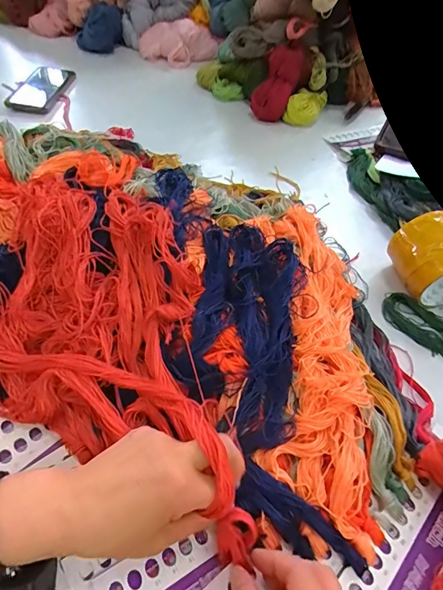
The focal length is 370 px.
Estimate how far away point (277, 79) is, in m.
0.655
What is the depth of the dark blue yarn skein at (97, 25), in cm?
80.5
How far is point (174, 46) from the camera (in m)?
0.775
